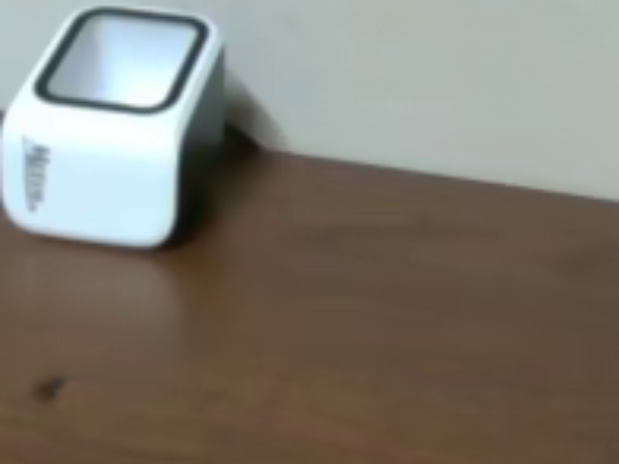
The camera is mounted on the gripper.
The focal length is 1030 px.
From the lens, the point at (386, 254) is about 20.7 inches away.
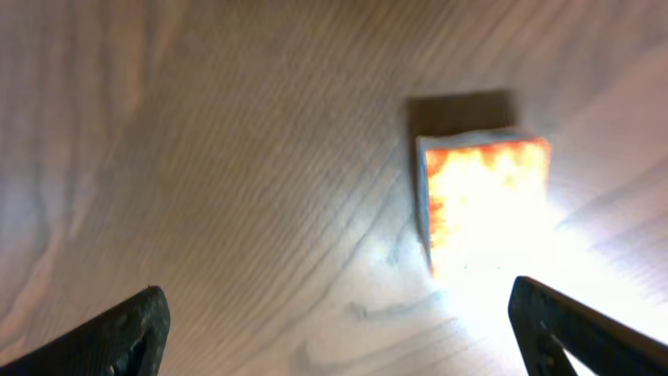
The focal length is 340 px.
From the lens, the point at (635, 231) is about 6.9 inches away.
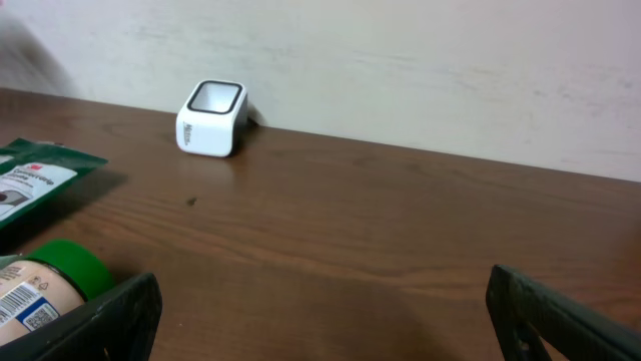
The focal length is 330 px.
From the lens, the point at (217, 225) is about 14.5 inches away.
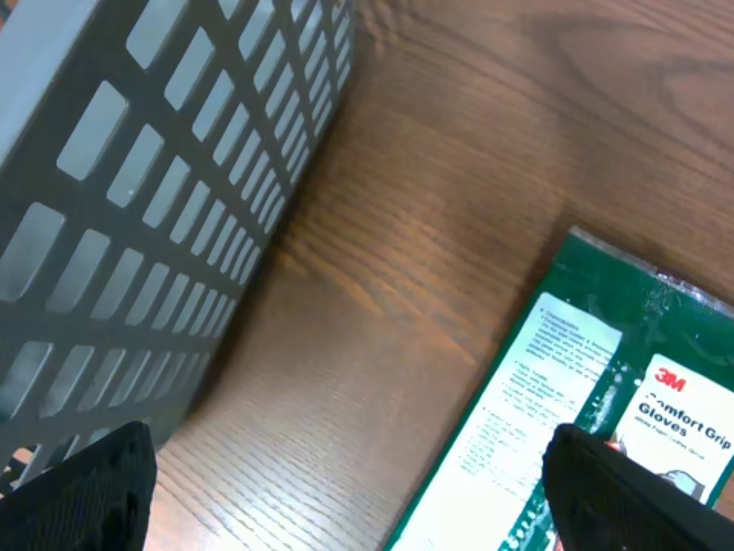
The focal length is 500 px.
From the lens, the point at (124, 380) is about 9.0 inches away.
